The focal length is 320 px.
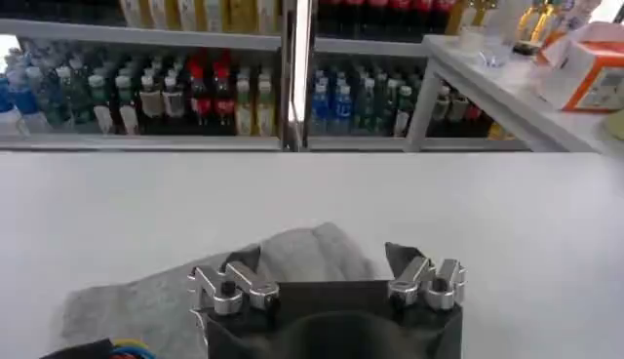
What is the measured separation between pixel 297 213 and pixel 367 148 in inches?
36.01

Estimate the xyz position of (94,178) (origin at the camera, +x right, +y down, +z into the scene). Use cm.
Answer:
(-18.5, -0.6, 26.7)

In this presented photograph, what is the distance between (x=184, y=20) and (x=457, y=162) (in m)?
0.88

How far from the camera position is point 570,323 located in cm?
20.4

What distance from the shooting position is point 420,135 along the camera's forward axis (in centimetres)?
99.7

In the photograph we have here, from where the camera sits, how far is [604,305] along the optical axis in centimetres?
21.7

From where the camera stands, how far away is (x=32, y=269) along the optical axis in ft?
0.64

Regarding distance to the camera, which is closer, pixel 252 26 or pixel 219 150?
pixel 252 26

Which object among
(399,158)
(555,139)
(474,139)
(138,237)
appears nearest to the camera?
(138,237)

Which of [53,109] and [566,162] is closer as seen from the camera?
[566,162]

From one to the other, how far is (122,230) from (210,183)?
2.98 inches

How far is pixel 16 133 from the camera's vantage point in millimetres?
982

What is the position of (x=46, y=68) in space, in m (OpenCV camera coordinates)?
(-0.795, -0.343, 0.942)

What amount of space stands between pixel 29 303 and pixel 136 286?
5.4 centimetres

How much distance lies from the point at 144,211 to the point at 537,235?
0.32 metres

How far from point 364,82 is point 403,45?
16.3 centimetres

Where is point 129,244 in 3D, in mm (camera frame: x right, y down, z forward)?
(-127, 40, 217)

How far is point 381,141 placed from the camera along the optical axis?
1.16 metres

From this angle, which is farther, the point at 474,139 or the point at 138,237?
the point at 474,139

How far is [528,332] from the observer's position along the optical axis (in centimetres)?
19.6

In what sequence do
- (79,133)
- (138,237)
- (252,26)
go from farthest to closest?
1. (79,133)
2. (252,26)
3. (138,237)

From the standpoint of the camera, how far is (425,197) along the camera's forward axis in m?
0.29

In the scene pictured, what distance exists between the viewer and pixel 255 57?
1.16 m
